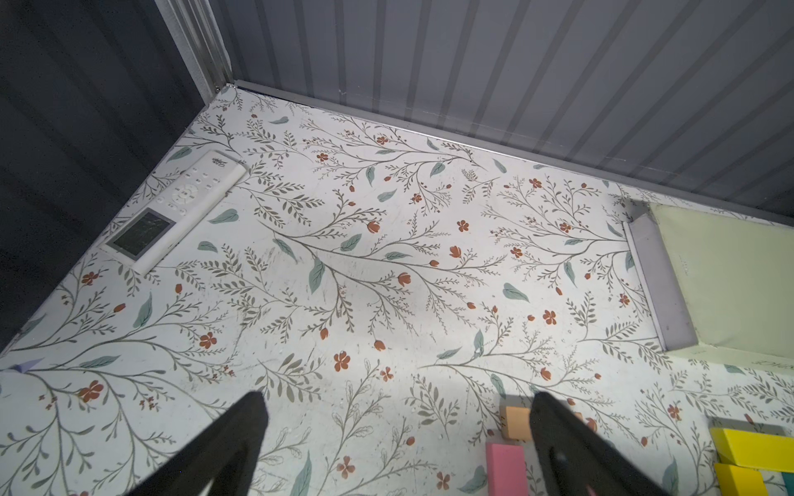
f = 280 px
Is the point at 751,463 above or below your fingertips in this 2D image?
Below
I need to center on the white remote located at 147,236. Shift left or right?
Left
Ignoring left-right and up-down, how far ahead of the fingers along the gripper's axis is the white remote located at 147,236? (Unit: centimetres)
19.9cm
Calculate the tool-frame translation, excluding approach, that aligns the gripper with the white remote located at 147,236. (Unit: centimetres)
Left by 25.8cm / down by 3.2cm
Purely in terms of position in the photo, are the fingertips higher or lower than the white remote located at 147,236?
Lower
